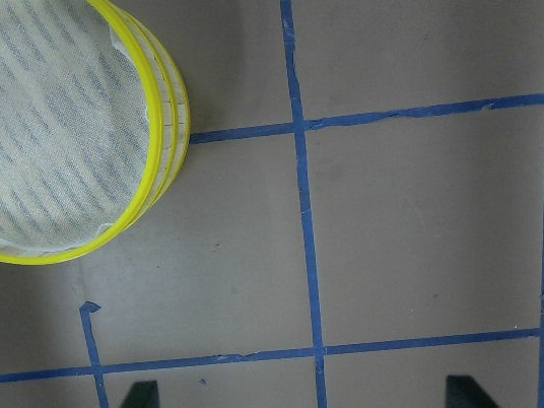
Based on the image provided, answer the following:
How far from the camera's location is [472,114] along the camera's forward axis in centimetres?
45.1

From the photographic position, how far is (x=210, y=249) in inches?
19.00

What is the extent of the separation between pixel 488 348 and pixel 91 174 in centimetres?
43.0

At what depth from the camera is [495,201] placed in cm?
46.6

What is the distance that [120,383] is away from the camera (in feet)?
1.693

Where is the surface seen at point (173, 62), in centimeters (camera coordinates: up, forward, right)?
(13.0, 43.5, -9.1)

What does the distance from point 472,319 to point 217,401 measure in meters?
0.288

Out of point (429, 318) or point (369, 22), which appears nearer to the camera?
point (369, 22)

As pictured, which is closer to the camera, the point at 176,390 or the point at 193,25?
the point at 193,25

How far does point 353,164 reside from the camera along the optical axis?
462 mm

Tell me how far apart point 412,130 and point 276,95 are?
134 millimetres

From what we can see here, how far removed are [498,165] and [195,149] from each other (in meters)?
0.294

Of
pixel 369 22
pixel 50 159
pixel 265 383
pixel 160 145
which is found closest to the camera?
pixel 160 145

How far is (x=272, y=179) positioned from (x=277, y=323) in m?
0.154

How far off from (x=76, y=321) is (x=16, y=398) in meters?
0.125

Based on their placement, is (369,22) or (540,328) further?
(540,328)

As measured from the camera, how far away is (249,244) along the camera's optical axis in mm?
481

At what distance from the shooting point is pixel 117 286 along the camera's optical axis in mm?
493

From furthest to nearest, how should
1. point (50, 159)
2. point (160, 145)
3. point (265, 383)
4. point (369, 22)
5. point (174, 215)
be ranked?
point (265, 383) > point (174, 215) > point (369, 22) > point (50, 159) > point (160, 145)

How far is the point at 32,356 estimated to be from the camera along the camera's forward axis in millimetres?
512

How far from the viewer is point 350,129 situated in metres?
0.456

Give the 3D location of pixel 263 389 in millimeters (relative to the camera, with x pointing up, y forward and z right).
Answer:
(-204, 513, -9)

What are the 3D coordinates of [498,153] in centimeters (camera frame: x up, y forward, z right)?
(4.8, 45.7, 21.7)
